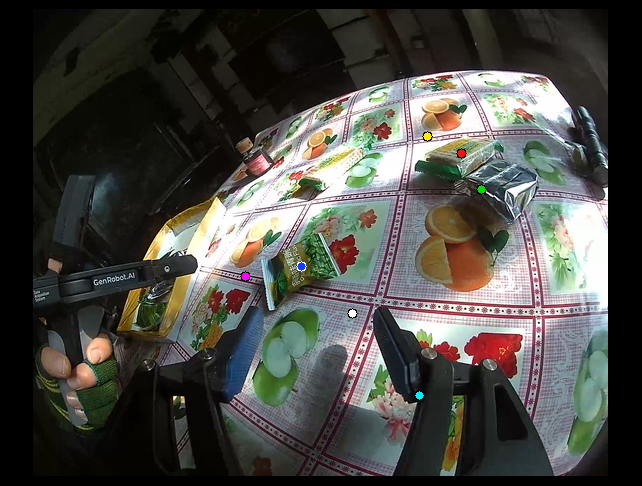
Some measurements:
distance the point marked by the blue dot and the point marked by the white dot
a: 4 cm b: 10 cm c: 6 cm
c
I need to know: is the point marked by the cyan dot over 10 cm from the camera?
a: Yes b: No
b
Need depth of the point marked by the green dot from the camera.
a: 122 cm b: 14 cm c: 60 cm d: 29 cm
b
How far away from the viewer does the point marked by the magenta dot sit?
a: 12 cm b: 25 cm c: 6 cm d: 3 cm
b
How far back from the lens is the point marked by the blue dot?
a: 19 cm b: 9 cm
a
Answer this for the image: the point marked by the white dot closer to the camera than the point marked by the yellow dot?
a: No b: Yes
b
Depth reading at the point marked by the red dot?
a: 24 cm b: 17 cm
b
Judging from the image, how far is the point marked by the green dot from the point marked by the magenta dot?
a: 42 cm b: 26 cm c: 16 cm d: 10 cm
b
